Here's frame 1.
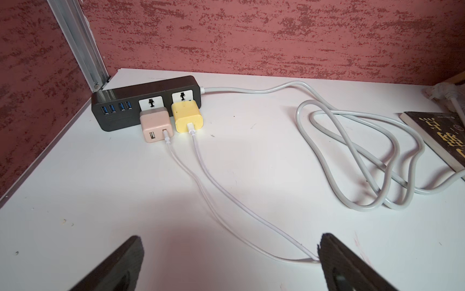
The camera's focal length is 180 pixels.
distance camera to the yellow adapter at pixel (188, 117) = 28.1 centimetres
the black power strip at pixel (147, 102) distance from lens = 27.9 centimetres
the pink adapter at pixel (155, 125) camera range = 26.4 centimetres
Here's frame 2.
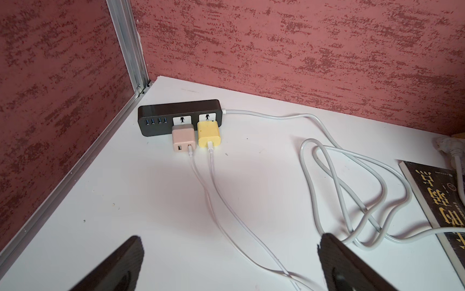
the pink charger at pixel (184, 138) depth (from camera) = 33.8 centimetres
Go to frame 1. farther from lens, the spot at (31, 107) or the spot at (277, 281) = the spot at (31, 107)
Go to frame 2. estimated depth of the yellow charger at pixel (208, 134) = 35.1 centimetres
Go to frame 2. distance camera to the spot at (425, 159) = 41.3 centimetres
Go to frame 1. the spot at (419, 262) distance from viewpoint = 19.5 centimetres
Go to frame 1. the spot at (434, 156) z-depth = 29.6 centimetres
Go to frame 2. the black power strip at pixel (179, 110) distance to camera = 34.7 centimetres
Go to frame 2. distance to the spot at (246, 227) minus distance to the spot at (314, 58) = -11.4 centimetres
